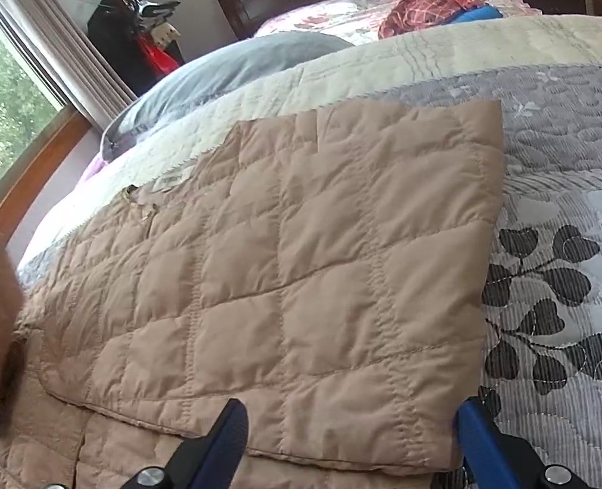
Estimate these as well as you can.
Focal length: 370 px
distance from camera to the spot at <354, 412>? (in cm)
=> 12.4cm
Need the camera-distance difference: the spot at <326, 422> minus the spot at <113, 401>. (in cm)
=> -7.0cm
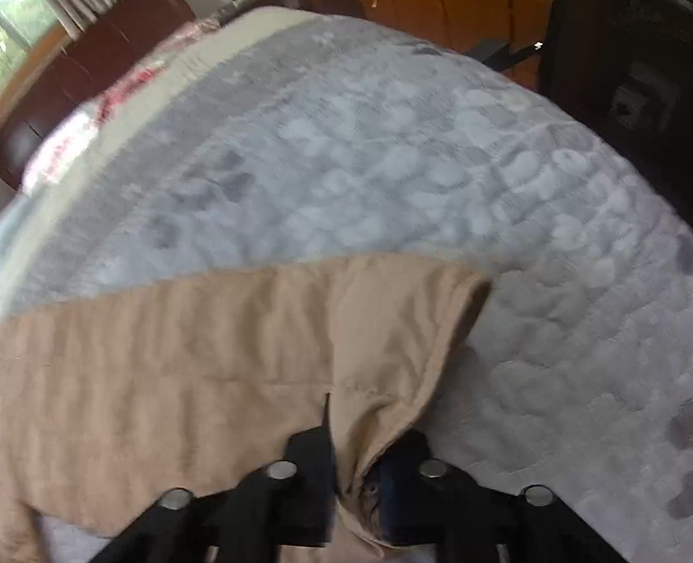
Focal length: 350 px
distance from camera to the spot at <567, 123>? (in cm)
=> 15.5cm
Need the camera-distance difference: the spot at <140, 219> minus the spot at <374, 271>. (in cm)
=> 11.9cm
